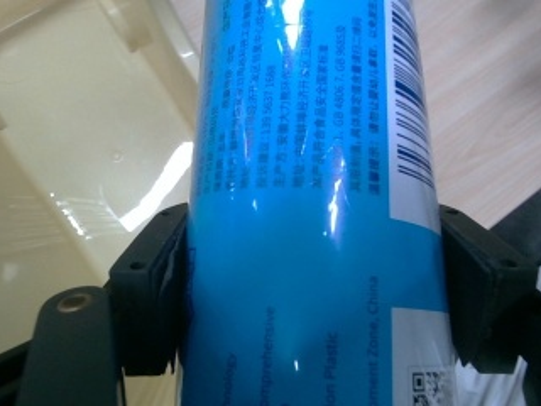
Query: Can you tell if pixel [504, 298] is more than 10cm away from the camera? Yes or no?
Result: no
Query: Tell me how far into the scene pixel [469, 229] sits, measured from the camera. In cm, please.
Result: about 8.3cm
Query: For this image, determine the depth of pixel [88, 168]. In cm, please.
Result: about 31.1cm
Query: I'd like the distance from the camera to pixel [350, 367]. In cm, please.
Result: about 6.2cm
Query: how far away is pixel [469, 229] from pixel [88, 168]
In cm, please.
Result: about 30.6cm
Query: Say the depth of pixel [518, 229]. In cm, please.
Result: about 45.3cm
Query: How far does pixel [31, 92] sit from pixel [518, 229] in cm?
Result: about 54.5cm
